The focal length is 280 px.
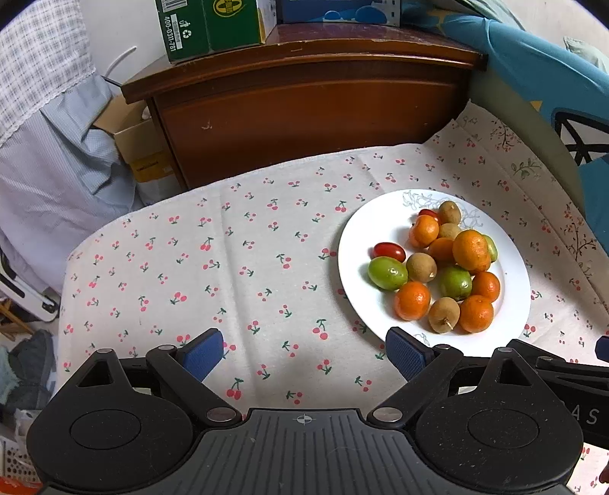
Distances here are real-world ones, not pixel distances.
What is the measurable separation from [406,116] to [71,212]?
61.7 centimetres

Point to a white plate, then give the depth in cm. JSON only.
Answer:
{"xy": [354, 243], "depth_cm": 26.6}

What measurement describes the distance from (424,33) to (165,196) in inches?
23.40

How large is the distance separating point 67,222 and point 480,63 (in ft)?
2.508

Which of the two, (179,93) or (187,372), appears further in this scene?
(179,93)

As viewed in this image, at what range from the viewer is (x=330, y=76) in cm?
30.0

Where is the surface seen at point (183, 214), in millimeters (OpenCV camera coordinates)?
(-148, -58, 321)

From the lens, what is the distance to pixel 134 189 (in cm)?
52.2

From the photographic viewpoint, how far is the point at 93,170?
1.372ft

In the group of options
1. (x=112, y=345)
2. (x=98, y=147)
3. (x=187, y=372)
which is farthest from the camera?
(x=98, y=147)

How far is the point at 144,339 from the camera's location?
0.232 m

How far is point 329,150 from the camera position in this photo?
39.4cm

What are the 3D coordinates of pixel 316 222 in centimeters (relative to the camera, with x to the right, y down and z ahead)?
(1.2, -4.3, 30.2)

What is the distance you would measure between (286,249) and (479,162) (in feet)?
0.938

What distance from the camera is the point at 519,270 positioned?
0.236m

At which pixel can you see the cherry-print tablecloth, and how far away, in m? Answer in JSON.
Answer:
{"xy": [228, 266], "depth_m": 0.275}

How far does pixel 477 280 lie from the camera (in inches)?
8.65

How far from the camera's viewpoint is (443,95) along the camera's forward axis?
0.327 meters

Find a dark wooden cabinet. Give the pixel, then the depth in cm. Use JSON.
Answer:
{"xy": [304, 110], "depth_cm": 33.6}

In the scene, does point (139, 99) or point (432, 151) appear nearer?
point (139, 99)
